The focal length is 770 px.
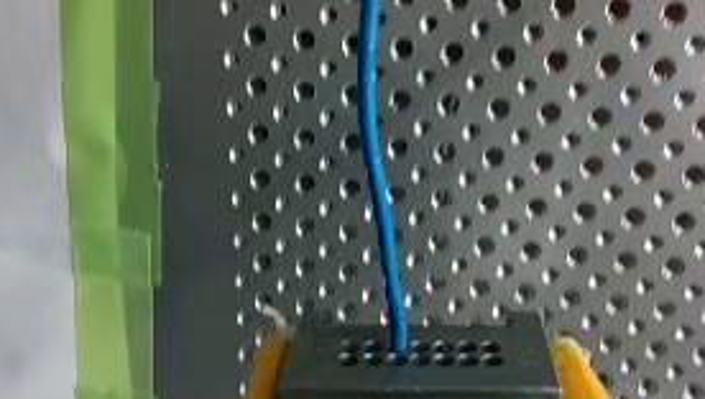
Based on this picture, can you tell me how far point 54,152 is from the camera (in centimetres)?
35.9

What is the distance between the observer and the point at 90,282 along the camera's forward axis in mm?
380

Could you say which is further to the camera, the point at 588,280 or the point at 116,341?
the point at 116,341

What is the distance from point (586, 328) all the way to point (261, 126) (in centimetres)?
16.8

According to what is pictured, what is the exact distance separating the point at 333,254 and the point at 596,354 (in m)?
0.128

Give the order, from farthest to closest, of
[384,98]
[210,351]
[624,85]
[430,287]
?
[210,351]
[430,287]
[384,98]
[624,85]

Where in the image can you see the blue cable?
(394, 290)

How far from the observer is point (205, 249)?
35.9cm

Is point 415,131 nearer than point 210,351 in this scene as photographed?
Yes

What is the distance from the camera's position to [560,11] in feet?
0.961

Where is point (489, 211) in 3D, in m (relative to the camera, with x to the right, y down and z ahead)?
(0.058, 0.005, 0.325)

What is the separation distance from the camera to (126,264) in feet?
1.219

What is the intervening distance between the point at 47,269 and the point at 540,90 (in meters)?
0.248

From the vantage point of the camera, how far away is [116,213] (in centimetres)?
36.2

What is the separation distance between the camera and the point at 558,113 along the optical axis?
0.307m

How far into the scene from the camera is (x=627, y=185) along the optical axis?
1.013 ft

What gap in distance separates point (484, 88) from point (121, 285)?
0.644 ft

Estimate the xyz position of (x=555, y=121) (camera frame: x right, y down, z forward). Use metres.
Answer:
(0.082, -0.031, 0.306)
